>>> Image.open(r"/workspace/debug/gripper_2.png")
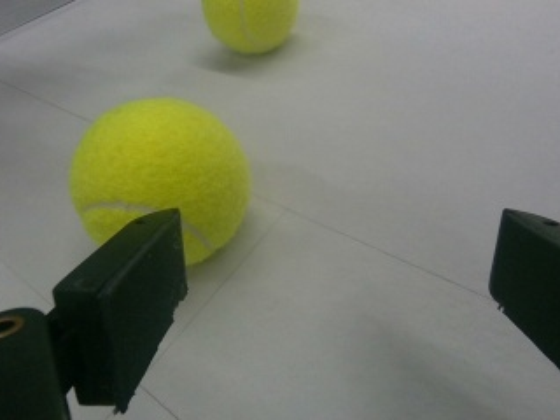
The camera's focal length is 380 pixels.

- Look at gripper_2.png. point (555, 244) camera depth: 73 millimetres
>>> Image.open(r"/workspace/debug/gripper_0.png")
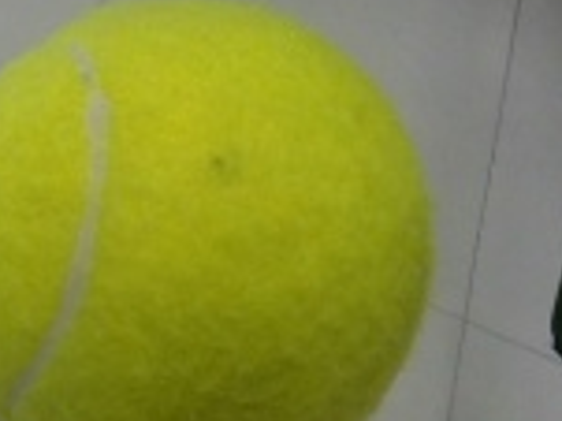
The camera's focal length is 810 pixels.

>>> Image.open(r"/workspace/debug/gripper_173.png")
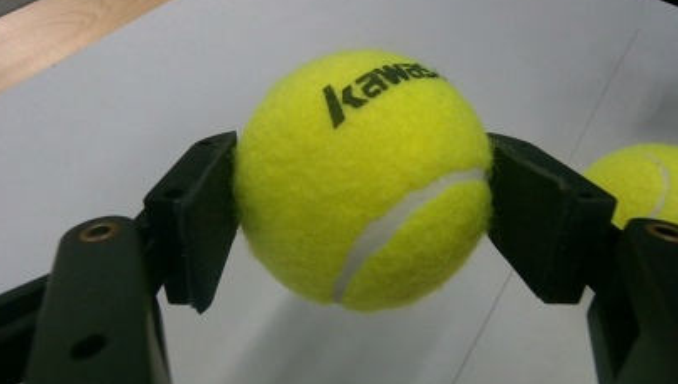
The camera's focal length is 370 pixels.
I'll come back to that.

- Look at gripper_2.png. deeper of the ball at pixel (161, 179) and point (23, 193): point (23, 193)
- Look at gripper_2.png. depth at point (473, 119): 199 millimetres
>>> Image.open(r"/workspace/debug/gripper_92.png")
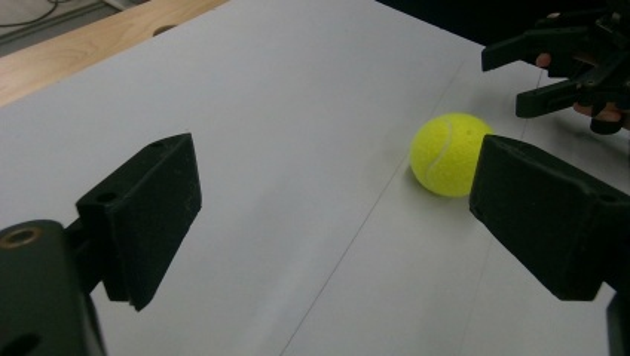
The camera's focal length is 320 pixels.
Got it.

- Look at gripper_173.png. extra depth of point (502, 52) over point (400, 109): 217 millimetres
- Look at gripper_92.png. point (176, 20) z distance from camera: 423 millimetres
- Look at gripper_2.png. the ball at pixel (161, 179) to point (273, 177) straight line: 77 millimetres
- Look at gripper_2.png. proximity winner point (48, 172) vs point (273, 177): point (273, 177)
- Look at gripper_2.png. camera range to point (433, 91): 221 millimetres
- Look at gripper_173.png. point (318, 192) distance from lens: 63 millimetres
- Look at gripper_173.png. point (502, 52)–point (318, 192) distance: 277 millimetres
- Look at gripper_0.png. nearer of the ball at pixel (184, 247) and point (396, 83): the ball at pixel (184, 247)
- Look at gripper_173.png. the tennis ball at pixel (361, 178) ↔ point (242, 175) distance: 28 millimetres
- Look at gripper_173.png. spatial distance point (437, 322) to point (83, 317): 157 millimetres
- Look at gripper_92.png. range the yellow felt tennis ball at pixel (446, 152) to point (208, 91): 224 millimetres
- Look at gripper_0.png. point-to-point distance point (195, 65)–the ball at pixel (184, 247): 21 millimetres
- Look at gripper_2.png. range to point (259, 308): 149 millimetres
